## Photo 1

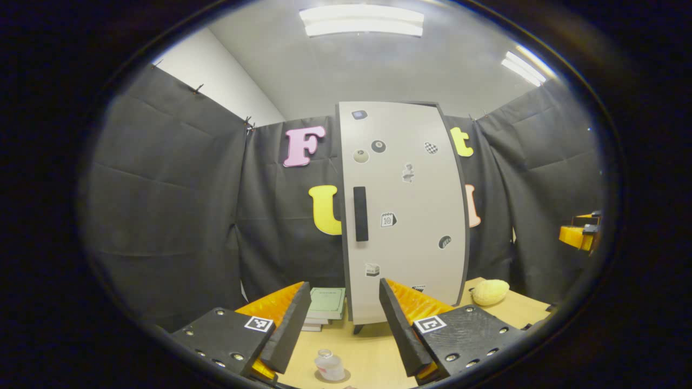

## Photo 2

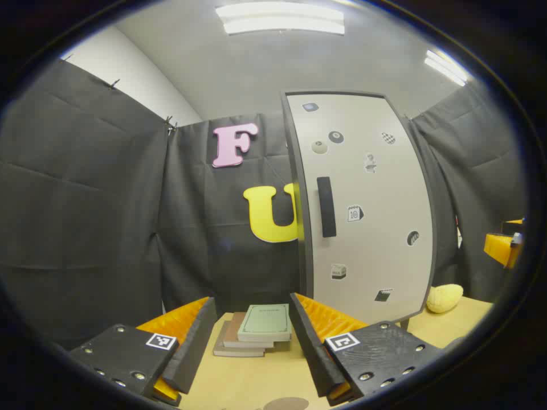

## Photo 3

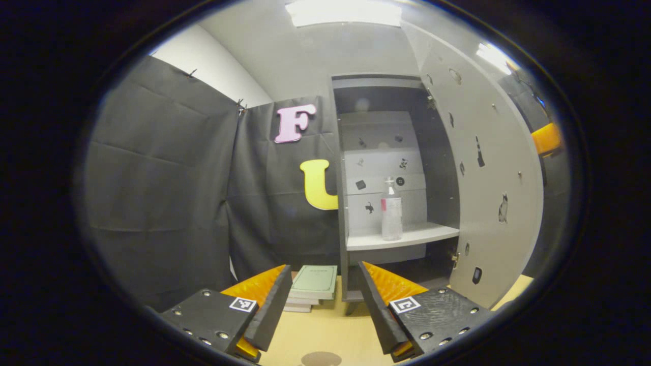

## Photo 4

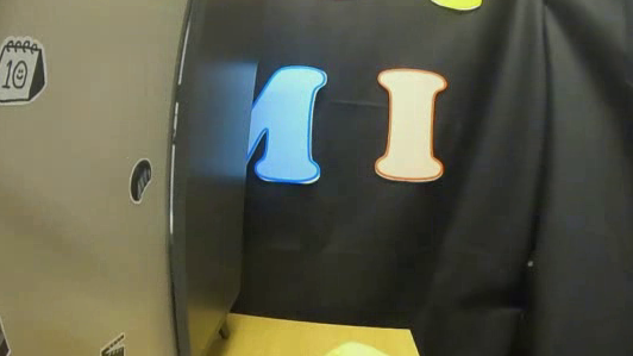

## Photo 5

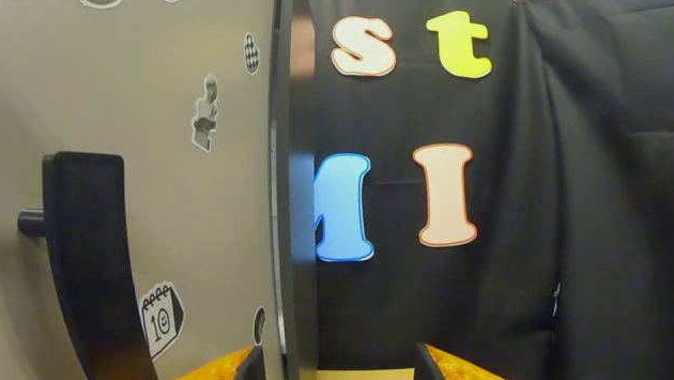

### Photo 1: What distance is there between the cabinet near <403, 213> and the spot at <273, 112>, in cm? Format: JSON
{"result_cm": 293.1}

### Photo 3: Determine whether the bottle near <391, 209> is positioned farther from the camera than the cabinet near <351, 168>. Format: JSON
{"result": false}

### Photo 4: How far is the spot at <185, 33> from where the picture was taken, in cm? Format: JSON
{"result_cm": 37.8}

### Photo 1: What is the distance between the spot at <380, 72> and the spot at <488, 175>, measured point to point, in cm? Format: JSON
{"result_cm": 200.5}

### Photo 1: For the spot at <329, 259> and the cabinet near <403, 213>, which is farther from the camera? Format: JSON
{"result": "spot at <329, 259>"}

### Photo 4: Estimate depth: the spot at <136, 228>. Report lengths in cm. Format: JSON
{"result_cm": 32.0}

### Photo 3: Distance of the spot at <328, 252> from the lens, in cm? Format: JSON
{"result_cm": 83.5}

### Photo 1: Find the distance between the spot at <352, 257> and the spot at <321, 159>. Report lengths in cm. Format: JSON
{"result_cm": 81.3}

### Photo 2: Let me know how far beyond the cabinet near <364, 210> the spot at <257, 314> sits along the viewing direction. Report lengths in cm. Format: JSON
{"result_cm": 21.2}

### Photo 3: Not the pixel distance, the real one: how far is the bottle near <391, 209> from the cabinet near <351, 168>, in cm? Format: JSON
{"result_cm": 36.1}

